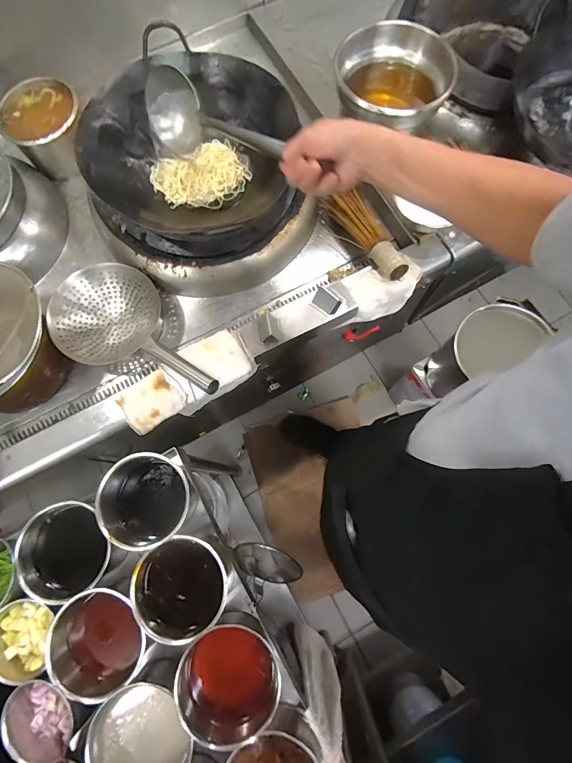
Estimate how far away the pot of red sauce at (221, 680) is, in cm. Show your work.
Edges: (227, 623), (227, 751)
Physical size ~ 21.2 cm
Apparent size = 751 - 623 = 128 px
Focal length ~ 370 px
Distance = focal length * physical size / apparent size = 370 * 21.2 / 128 = 61.3 cm
